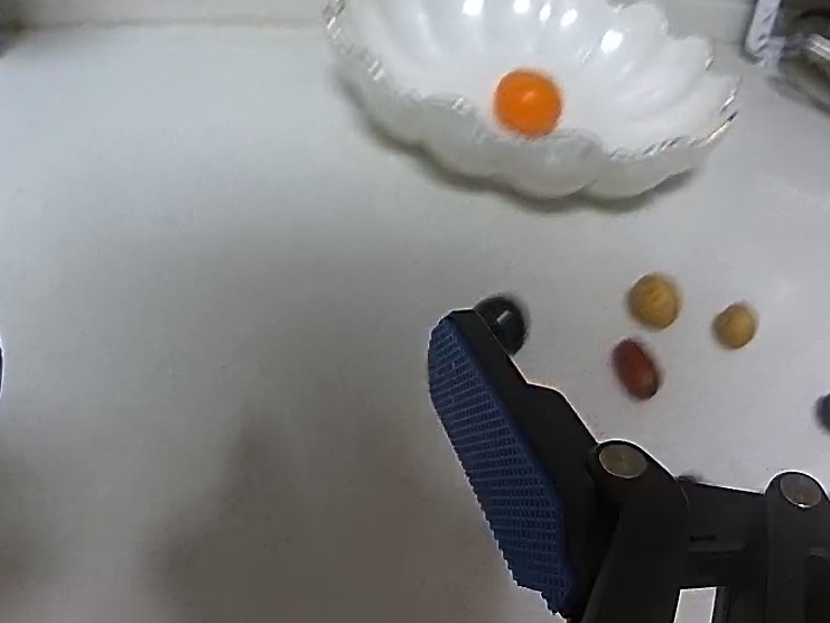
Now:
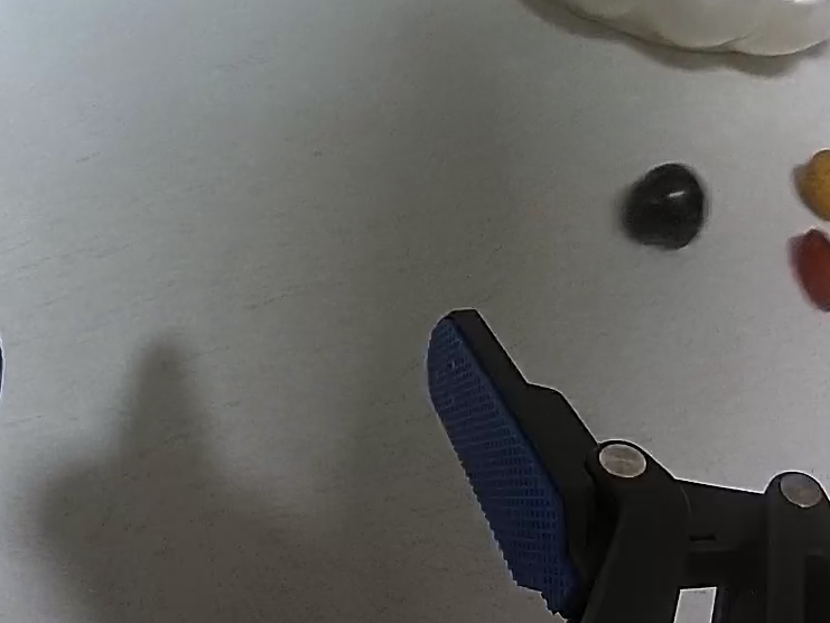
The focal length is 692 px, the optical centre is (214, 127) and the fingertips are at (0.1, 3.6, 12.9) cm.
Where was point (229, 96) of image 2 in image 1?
[168, 240]
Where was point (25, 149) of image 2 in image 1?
[9, 277]
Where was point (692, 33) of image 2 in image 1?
[547, 185]
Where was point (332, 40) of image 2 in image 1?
[250, 197]
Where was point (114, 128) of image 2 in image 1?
[79, 263]
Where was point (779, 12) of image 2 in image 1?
[611, 168]
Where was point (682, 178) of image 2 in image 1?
[506, 306]
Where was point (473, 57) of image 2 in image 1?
[359, 211]
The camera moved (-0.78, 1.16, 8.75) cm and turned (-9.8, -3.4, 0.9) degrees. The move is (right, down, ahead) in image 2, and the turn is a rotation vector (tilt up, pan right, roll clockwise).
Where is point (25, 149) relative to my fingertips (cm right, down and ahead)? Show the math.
Same point in image 1: (9, 277)
Lens distortion: too large to triangulate
Depth by eye ≈ 24.7 cm
Right of the camera ≈ -6.9 cm
Down from the camera ≈ 0.8 cm
Offset = (right, down, depth) - fingertips = (-6.9, 0.8, 24.7) - (0.1, 3.6, 12.9) = (-7.0, -2.8, 11.8) cm
Is that point where the fingertips would close? no
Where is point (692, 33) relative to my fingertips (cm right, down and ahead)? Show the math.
Same point in image 1: (547, 185)
Lens distortion: too large to triangulate
Depth by eye ≈ 23.7 cm
Right of the camera ≈ 20.0 cm
Down from the camera ≈ -4.0 cm
Offset = (right, down, depth) - fingertips = (20.0, -4.0, 23.7) - (0.1, 3.6, 12.9) = (19.9, -7.6, 10.8) cm
Is that point where the fingertips would close? no
